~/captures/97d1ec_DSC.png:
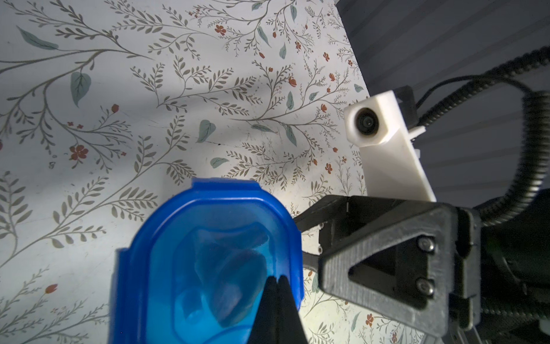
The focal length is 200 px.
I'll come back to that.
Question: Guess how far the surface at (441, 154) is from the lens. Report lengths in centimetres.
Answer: 43.7 cm

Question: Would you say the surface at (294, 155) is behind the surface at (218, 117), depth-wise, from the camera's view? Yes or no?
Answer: yes

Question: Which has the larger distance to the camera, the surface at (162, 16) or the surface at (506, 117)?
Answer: the surface at (506, 117)

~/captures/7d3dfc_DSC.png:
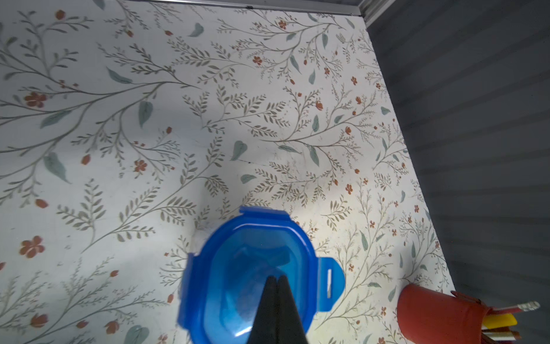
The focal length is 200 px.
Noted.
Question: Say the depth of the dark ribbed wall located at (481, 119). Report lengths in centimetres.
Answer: 38.2 cm

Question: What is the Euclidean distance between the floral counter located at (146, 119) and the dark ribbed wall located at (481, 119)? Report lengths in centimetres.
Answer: 57.0 cm

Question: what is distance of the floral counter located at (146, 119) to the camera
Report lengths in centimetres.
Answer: 23.2 cm

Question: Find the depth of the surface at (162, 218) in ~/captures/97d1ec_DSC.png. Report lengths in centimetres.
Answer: 7.8 cm

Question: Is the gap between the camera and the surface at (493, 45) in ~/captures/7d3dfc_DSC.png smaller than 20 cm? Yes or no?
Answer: no

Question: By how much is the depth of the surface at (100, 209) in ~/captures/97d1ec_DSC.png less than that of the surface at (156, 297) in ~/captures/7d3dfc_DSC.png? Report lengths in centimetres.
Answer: 3.1 cm

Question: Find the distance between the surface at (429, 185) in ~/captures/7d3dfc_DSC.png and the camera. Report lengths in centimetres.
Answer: 49.0 cm

